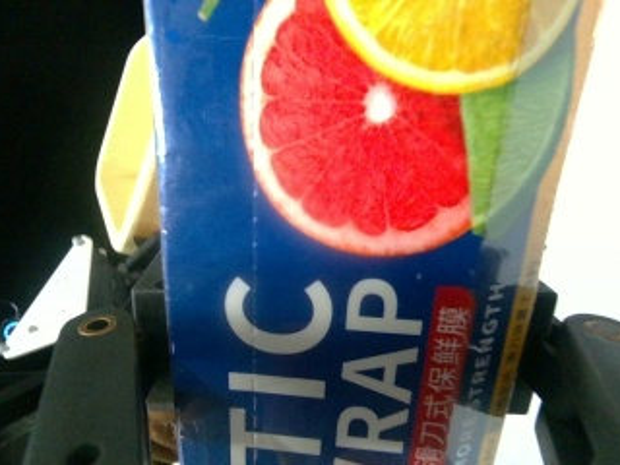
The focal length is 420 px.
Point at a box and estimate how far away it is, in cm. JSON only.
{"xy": [361, 154], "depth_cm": 5.9}
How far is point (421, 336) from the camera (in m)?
0.067
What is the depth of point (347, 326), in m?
0.068
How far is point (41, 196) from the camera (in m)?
1.086
